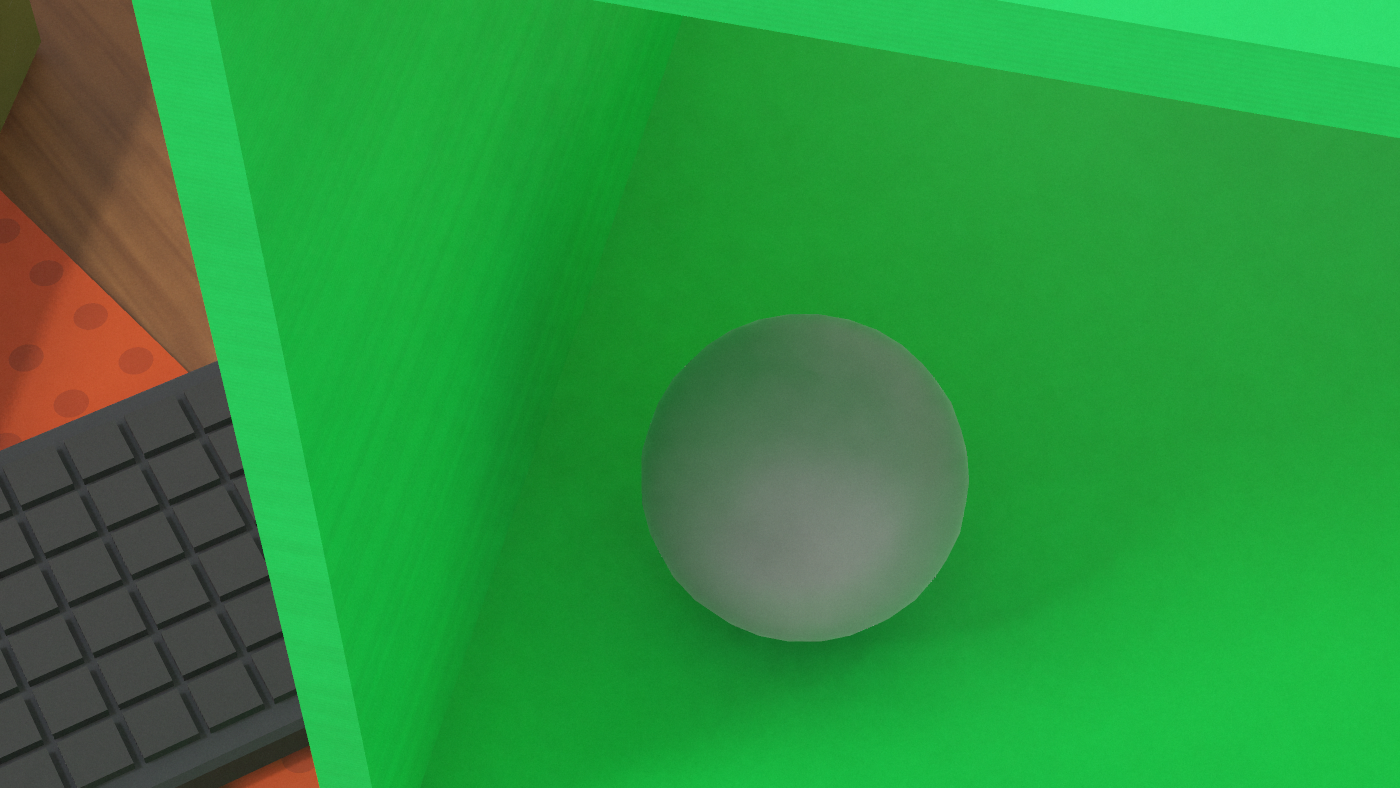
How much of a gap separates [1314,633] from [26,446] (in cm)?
50.4

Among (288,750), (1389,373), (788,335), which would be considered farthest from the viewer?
(288,750)

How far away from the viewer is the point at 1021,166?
1.315 ft

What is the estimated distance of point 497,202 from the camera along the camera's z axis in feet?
1.038

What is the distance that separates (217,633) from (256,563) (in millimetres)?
25

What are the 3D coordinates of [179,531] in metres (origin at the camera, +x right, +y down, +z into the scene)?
(-0.150, 0.040, 0.749)

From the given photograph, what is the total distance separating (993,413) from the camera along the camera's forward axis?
372 mm

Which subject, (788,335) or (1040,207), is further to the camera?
(1040,207)

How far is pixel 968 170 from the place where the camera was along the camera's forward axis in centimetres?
40.0

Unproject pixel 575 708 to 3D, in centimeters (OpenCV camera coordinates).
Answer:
(-1.6, 4.2, 34.3)

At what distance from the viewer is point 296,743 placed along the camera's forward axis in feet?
2.349

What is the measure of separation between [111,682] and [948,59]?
0.562 metres

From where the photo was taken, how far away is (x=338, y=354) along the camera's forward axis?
26.1 cm

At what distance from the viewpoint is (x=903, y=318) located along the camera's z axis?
0.382 m

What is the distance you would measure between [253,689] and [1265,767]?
42.6cm

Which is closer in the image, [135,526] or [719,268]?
[719,268]

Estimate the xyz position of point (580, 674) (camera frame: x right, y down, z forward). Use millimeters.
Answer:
(-16, 37, 346)

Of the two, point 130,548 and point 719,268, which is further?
point 130,548

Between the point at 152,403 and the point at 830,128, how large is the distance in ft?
1.355

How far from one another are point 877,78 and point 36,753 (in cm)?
38.6

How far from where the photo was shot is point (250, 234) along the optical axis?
0.229 metres

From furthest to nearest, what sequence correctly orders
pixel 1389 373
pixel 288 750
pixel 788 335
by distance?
pixel 288 750 > pixel 1389 373 > pixel 788 335

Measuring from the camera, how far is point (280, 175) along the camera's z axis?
232mm
